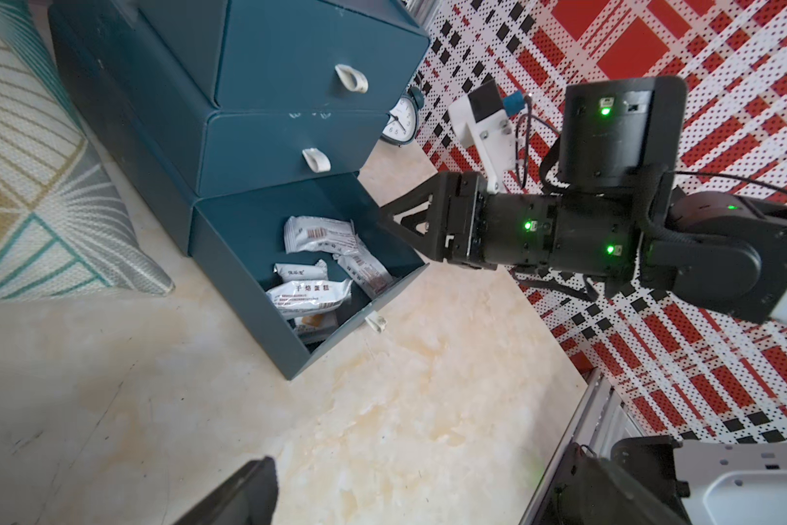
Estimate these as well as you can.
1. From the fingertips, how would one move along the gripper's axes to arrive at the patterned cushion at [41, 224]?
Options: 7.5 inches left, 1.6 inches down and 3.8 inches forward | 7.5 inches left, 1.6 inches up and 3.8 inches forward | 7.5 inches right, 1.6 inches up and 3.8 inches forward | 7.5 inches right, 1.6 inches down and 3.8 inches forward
7.5 inches left, 1.6 inches up and 3.8 inches forward
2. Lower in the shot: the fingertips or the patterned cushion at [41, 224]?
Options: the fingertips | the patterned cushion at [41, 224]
the fingertips
